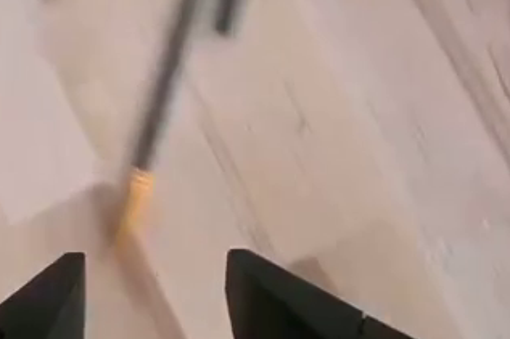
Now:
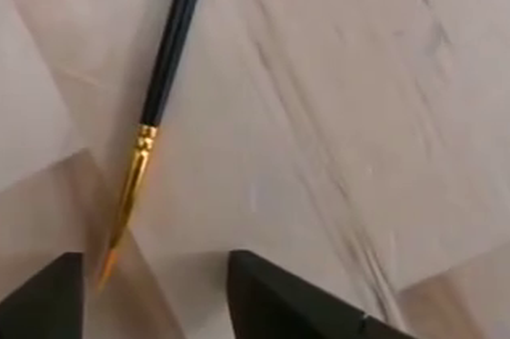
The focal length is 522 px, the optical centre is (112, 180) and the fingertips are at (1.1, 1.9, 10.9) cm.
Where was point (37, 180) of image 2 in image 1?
[79, 197]
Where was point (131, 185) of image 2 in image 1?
[129, 202]
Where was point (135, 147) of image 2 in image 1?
[132, 180]
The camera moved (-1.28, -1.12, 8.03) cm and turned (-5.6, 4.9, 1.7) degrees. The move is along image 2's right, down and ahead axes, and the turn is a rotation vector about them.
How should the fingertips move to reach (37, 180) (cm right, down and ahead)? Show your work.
Match in image 1: (79, 197)
Lens distortion: small
With the camera's turn undone = (79, 197) rotated by (5.6, -4.9, -1.7) degrees = (33, 147)
Parallax in y = 147 - 180 = -33 px
Pixels from centre = 147 - 180 = -33 px
Depth = (focal length · move down - pixels from centre · move ahead) / parallax = (522 · (-1.12) - (-33) · 8.03) / (-33) = (-584.64 - (-264.99)) / (-33) = -319.65 / (-33) = 9.7 cm
Right of the camera = (x - centre x) · depth / focal length = (37 - 112) · 9.7 / 522 = -1.4 cm
Down from the camera = (y - centre y) · depth / focal length = (180 - 180) · 9.7 / 522 = 0.0 cm
From the fingertips = (right, down, depth) - fingertips = (-1.4, 0.0, 9.7) - (1.1, 1.9, 10.9) = (-2.5, -1.9, -1.2) cm
If I closed now, would that point be between the fingertips? no
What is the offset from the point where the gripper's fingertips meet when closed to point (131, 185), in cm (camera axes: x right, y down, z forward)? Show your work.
Match in image 1: (129, 202)
Lens distortion: small
With the camera's turn undone = (129, 202) rotated by (5.6, -4.9, -1.7) degrees = (84, 151)
Parallax in x = 84 - 131 = -47 px
Pixels from centre = 84 - 112 = -28 px
Depth = (focal length · move right - pixels from centre · move ahead) / parallax = (522 · (-1.28) - (-28) · 8.03) / (-47) = (-668.16 - (-224.84)) / (-47) = -443.32 / (-47) = 9.4 cm
Right of the camera = (x - centre x) · depth / focal length = (131 - 112) · 9.4 / 522 = 0.3 cm
Down from the camera = (y - centre y) · depth / focal length = (185 - 180) · 9.4 / 522 = 0.1 cm
From the fingertips = (right, down, depth) - fingertips = (0.3, 0.1, 9.4) - (1.1, 1.9, 10.9) = (-0.8, -1.8, -1.5) cm
If I closed now, would that point be between the fingertips? no
